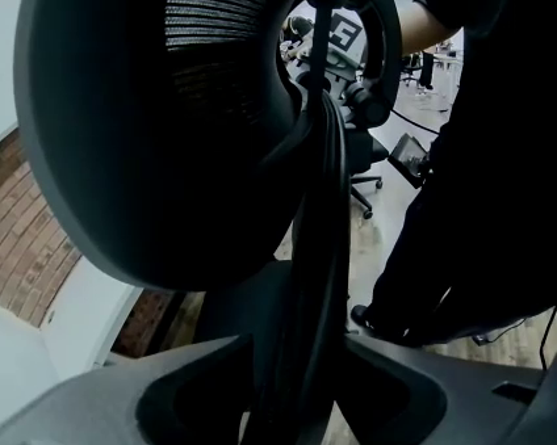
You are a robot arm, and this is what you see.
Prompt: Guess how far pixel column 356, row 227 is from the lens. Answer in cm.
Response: About 138.8 centimetres

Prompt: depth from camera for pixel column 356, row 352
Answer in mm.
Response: About 77 millimetres

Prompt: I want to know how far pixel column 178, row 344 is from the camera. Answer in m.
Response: About 1.150 metres

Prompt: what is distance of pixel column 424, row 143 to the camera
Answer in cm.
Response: About 196.4 centimetres

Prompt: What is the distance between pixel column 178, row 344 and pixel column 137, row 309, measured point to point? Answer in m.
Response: About 0.369 metres

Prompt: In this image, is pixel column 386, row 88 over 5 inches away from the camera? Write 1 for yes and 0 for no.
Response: 1

